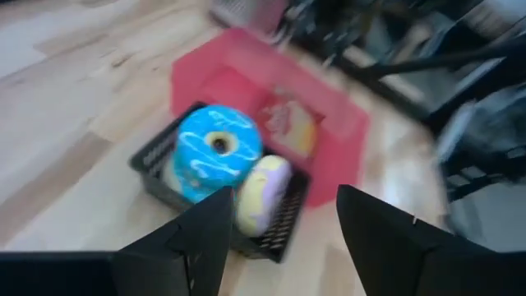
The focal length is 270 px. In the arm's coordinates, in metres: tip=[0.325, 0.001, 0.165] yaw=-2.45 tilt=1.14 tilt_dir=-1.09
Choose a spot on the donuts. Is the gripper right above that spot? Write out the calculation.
Donuts: pixel (215, 152)
Going straight down, the gripper lands: below the picture
Error right in the picture ≈ -0.016 m
Error up in the picture ≈ 0.101 m
Picture right, in the arm's axes = (cos(yaw), sin(yaw)) = (cos(-2.45), sin(-2.45)) = (-0.770, -0.638)
Picture up, in the arm's axes = (-sin(yaw), cos(yaw)) = (0.638, -0.770)
Move = error right × picture right + error up × picture up = -0.016 × (-0.770, -0.638) + 0.101 × (0.638, -0.770) = (0.077, -0.068) m
Target = tip + move = (0.325, 0.001) + (0.077, -0.068) = (0.402, -0.067) m
Length of the move = √(0.077² + (-0.068)²) = 0.103 m
Lined up (within 0.02 m)? 0.103 ≥ 0.02, so no
